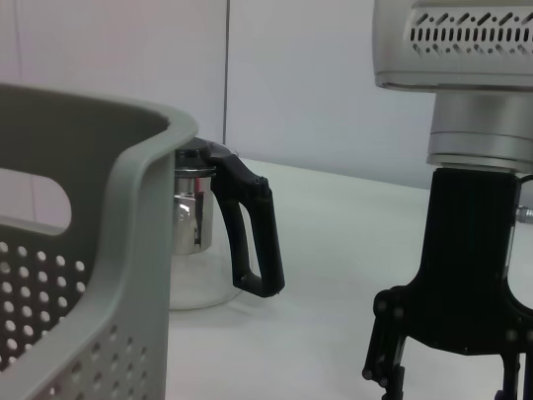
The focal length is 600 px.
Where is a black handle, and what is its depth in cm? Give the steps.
Position in the image: (235, 187)
Endpoints: (233, 154), (266, 296)
Apparent size = √((266 - 233)² + (296 - 154)²) = 146 px
Physical size ≈ 10.8 cm
Depth = focal length · physical size / apparent size = 600 · 10.8 / 146 = 44.4 cm
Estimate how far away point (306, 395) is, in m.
0.382
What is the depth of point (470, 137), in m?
0.274
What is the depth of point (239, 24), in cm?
78.7
